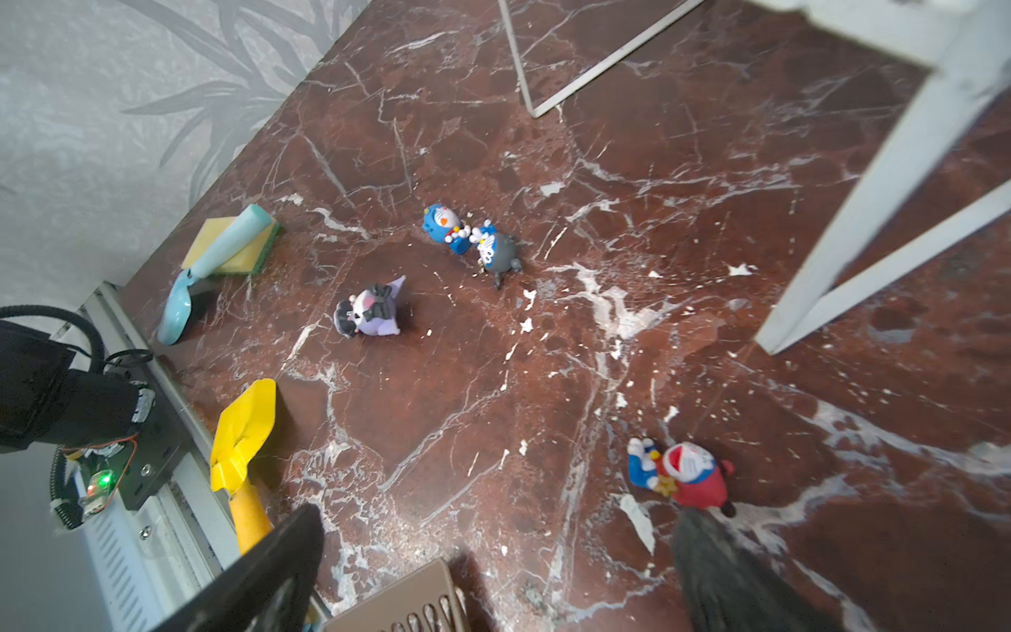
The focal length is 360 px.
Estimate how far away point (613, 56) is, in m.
0.35
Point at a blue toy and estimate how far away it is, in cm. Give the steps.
Location: (444, 227)
Edges: (426, 209), (468, 249)
Apparent size = sqrt((468 - 426)**2 + (249 - 209)**2) = 58 px
True size ~ 5.0 cm
Distance = focal length * true size / apparent size = 360 * 5.0 / 58 = 31.0 cm
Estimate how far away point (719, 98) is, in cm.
29.1
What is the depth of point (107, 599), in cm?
29.3
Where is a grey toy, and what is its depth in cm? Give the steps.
Location: (496, 246)
Edges: (480, 261), (514, 242)
Apparent size = sqrt((514 - 480)**2 + (261 - 242)**2) = 39 px
True size ~ 3.0 cm
Distance = focal length * true size / apparent size = 360 * 3.0 / 39 = 27.7 cm
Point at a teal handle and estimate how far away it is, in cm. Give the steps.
Location: (250, 222)
Edges: (196, 277), (263, 210)
Apparent size = sqrt((263 - 196)**2 + (277 - 210)**2) = 95 px
True size ~ 10.8 cm
Distance = focal length * true size / apparent size = 360 * 10.8 / 95 = 40.9 cm
